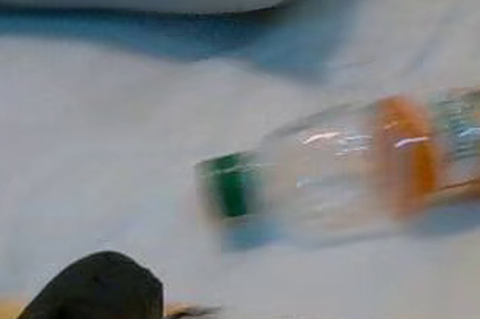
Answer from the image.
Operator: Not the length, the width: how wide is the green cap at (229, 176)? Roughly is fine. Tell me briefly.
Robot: 2 centimeters wide.
